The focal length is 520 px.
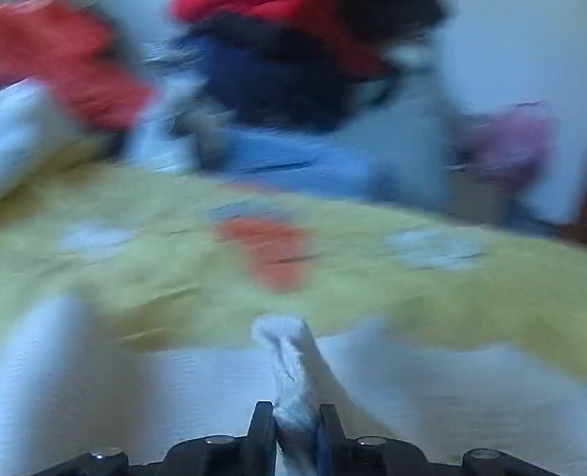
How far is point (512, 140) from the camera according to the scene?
5.801ft

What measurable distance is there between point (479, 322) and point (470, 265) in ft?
0.368

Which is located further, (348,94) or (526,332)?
(348,94)

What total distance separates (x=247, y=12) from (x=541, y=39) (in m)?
1.200

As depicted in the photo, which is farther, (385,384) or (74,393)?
(385,384)

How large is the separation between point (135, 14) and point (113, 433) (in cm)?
245.4

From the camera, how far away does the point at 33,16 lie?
70.3 centimetres

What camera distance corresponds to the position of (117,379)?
0.282 m

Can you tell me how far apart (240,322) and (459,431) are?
0.169m

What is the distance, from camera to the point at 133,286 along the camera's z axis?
14.81 inches

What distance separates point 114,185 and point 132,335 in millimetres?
283

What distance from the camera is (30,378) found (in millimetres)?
210

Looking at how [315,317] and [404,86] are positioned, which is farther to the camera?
[404,86]

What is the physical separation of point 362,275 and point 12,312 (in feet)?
0.935

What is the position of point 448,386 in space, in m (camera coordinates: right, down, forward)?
(0.106, 0.099, 0.330)

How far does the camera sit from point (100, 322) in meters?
0.296

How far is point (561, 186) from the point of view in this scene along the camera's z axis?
2.014 meters

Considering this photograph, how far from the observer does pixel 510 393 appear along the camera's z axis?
1.063ft

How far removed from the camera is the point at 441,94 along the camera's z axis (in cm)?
168.9

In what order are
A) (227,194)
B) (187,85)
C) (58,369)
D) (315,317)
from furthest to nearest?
(187,85)
(227,194)
(315,317)
(58,369)

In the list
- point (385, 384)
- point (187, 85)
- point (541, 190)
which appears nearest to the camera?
point (385, 384)

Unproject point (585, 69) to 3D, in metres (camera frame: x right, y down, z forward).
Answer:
(1.183, -0.717, 1.808)

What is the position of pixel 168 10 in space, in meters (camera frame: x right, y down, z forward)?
(-0.434, -0.811, 1.671)
